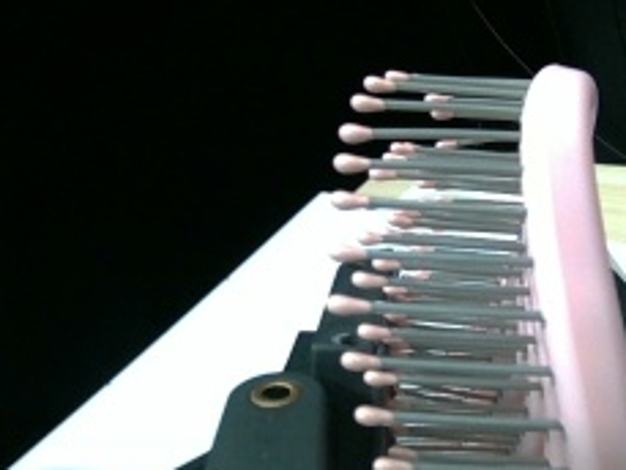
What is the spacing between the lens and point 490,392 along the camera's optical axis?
2.93 inches

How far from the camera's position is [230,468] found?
62mm

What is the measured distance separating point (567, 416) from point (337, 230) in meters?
0.428

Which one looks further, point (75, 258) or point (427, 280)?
point (75, 258)

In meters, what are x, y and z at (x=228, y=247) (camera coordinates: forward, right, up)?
(1.095, -0.145, -0.023)

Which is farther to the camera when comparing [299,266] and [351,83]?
[351,83]

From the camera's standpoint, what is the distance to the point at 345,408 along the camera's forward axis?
8.0 cm

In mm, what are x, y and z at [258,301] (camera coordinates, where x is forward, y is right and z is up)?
(470, -40, -52)

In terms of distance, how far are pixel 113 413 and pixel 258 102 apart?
0.722 meters

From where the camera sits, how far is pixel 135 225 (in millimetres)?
1015

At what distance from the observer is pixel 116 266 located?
1012 mm

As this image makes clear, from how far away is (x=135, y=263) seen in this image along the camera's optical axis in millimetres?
1025

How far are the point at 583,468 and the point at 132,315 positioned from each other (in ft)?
3.388

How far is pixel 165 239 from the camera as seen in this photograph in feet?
3.417

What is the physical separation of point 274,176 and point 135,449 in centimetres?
75.3

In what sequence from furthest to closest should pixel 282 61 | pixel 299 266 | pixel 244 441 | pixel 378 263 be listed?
pixel 282 61 → pixel 299 266 → pixel 378 263 → pixel 244 441

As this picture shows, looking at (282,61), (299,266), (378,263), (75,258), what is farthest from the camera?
(282,61)

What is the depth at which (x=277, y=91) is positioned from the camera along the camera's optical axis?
42.96 inches

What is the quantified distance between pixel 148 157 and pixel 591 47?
883 mm

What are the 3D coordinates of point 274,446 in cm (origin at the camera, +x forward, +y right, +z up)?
(6.4, -0.4, -2.3)

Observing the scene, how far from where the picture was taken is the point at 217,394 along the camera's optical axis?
0.403 metres

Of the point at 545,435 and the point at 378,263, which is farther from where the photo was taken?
the point at 378,263

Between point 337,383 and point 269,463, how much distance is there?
2.0cm
